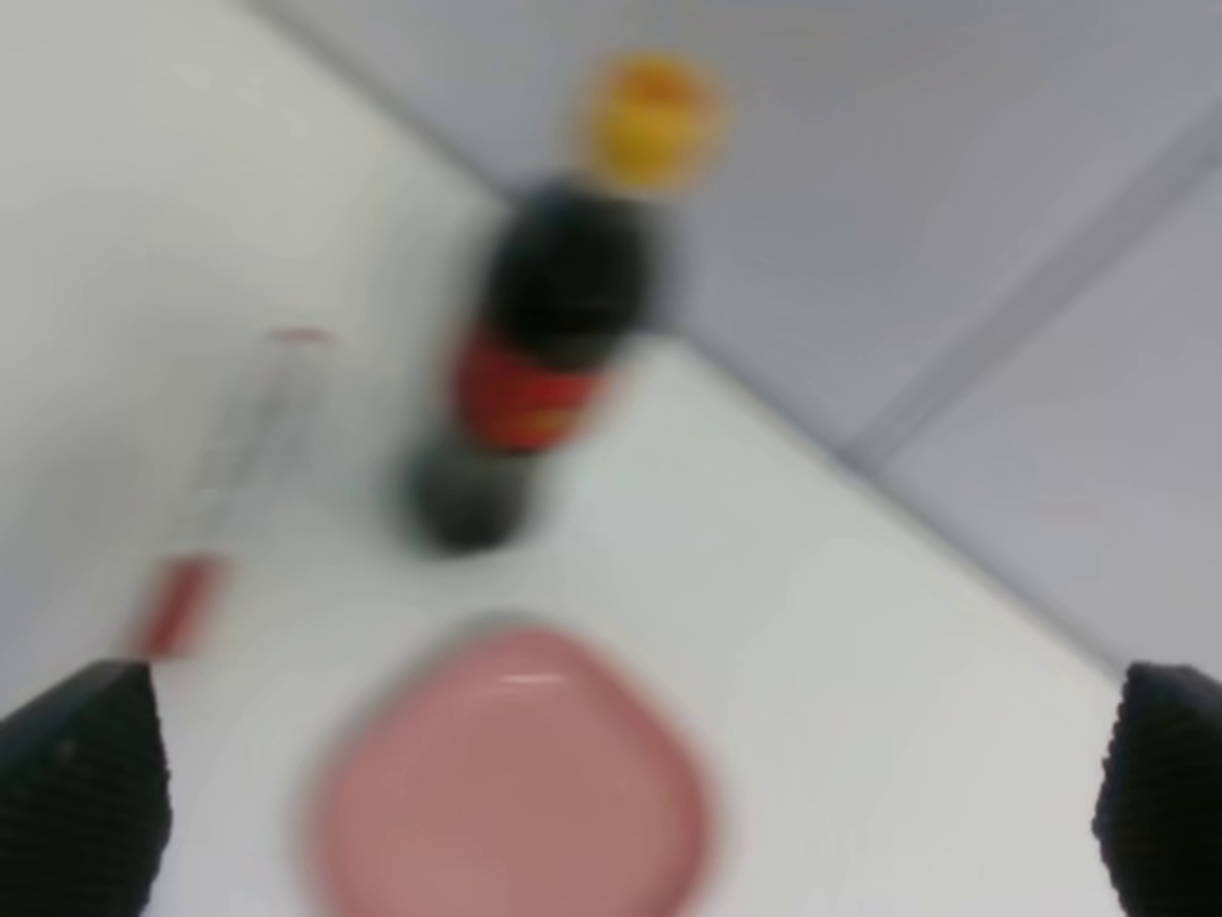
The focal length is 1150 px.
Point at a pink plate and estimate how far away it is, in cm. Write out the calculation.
Location: (506, 793)
Edges: (331, 772), (697, 772)
Size in pixels = 697 − 331 = 366 px
Real size ≈ 13.9 cm
Distance = focal length × real size ÷ size in pixels = 1150 × 13.9 ÷ 366 = 43.7 cm
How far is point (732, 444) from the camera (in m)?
0.526
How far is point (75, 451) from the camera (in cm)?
44.6
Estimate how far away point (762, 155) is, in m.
0.455
